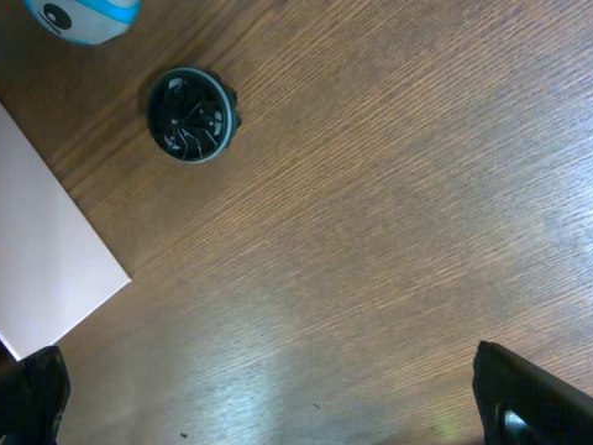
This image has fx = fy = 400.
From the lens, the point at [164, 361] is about 32.3 cm away.
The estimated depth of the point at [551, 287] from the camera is 24.0 cm.
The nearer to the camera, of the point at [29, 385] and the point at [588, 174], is the point at [29, 385].
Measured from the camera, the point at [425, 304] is 25.9 cm away.
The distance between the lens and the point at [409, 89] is 21.8 cm.
